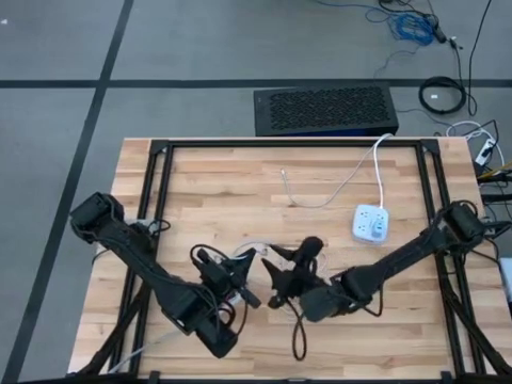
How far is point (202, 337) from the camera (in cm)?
67.1
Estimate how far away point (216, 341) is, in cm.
64.6
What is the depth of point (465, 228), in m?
0.664
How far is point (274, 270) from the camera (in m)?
0.788
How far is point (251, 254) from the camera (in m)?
0.770
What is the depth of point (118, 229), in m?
0.632
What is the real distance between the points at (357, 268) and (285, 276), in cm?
15.1
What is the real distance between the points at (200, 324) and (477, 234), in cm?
56.9
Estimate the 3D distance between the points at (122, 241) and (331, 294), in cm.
40.3
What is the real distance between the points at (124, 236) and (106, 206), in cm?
8.7
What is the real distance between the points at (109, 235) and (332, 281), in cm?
43.7
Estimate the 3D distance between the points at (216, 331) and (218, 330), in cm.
1.4
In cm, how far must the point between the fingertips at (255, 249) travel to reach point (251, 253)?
1.7
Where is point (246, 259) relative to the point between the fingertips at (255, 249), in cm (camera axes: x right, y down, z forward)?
-1.7, 2.0, -2.1
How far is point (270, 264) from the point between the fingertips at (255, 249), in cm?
5.4
